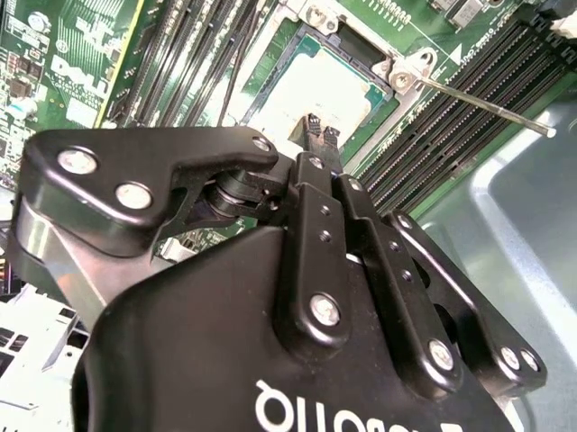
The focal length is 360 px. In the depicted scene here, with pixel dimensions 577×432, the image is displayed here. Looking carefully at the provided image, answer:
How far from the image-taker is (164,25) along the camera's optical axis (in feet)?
0.49

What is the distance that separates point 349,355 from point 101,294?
4.9 centimetres

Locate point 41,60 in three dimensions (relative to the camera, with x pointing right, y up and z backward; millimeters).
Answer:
(-114, 72, -164)

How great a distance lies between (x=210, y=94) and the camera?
169 millimetres

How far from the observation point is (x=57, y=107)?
0.18 meters

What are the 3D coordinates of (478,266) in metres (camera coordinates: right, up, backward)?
(0.087, -0.024, -0.161)

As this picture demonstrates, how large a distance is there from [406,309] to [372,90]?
0.11 metres

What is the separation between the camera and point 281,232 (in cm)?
9.2

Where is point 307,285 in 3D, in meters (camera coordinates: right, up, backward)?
(0.004, -0.014, -0.071)

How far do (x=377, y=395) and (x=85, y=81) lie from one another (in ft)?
0.60

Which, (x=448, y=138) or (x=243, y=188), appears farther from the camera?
(x=448, y=138)

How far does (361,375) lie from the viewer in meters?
0.07

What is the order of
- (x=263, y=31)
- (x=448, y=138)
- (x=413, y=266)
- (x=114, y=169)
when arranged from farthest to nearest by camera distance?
(x=448, y=138), (x=263, y=31), (x=413, y=266), (x=114, y=169)

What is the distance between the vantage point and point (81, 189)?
0.218 feet

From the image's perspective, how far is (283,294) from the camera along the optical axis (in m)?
0.07

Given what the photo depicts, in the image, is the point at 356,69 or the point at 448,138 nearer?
the point at 356,69

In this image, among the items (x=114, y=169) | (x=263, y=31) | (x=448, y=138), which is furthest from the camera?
(x=448, y=138)

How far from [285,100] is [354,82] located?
3.2cm

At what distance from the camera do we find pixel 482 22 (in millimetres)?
147

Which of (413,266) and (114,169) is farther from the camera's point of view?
(413,266)

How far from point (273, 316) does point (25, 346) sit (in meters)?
0.23

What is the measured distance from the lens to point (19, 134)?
188mm

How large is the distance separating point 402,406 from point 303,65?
0.440 feet
